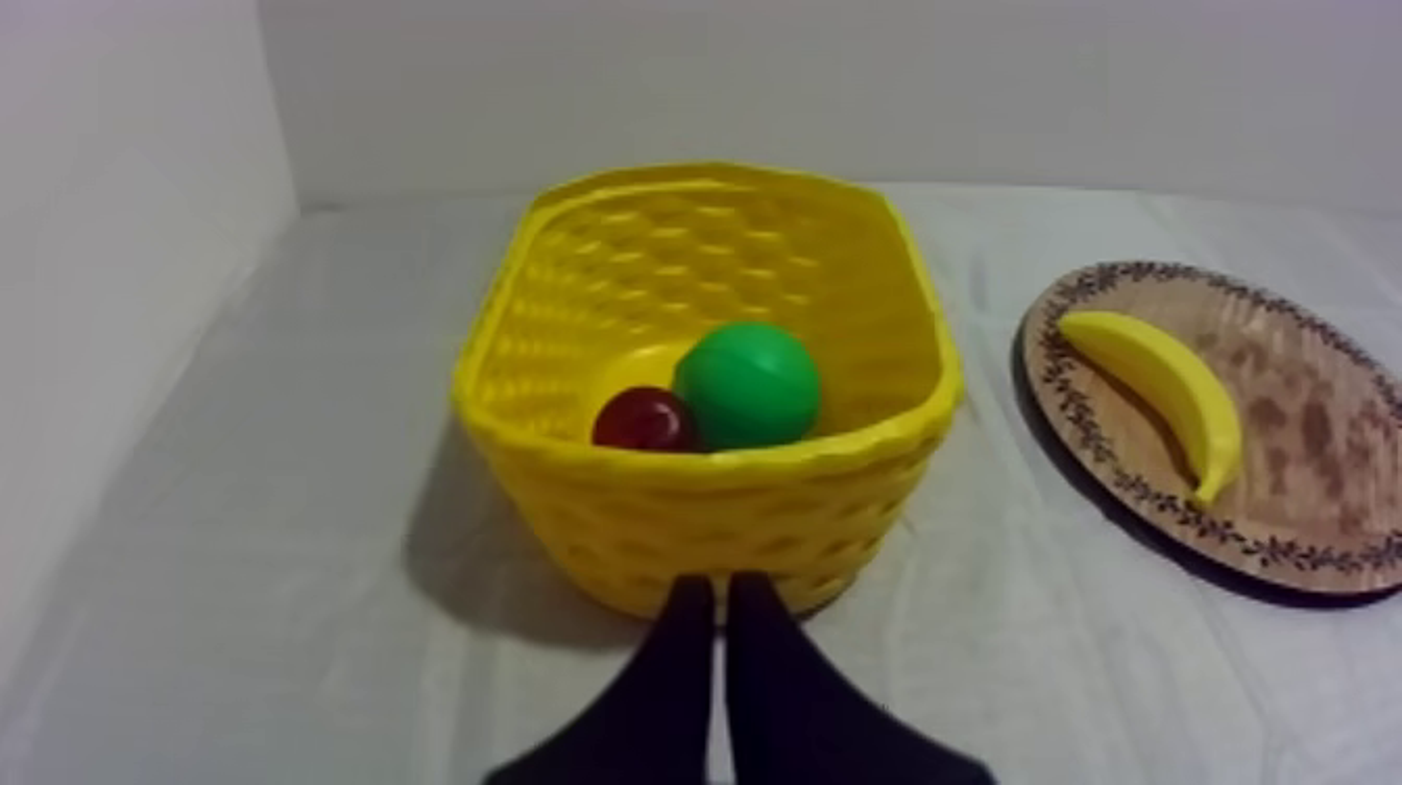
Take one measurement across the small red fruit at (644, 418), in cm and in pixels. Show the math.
Real size: about 4.1 cm
Edge pixels: (596, 415), (688, 421)
Size in the image = sqrt((688 - 596)^2 + (421 - 415)^2) = 92 px
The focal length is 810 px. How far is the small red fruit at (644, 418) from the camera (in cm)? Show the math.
Distance from the camera = focal length * real size / size in the image = 810 * 4.1 / 92 = 36.1 cm
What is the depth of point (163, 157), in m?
0.473
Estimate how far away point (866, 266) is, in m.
0.400
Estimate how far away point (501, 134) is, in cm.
65.7
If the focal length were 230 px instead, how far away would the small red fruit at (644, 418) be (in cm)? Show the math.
Distance from the camera = focal length * real size / size in the image = 230 * 4.1 / 92 = 10.2 cm
